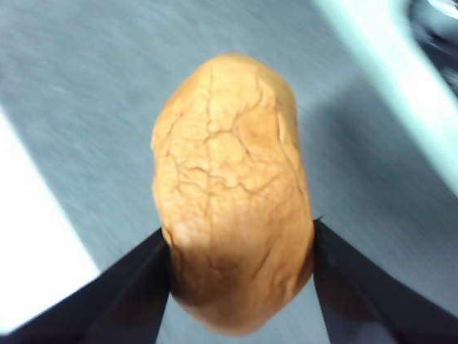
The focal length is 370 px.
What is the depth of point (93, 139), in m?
0.254
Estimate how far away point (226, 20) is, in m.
0.251
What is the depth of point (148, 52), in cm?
25.5
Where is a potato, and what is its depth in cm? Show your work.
Location: (232, 197)
Opposite edges: (156, 206), (306, 183)
Size in pixels = sqrt((306 - 156)**2 + (206 - 183)**2) = 152 px
Physical size ~ 4.4 cm
Distance = focal length * physical size / size in pixels = 370 * 4.4 / 152 = 10.7 cm
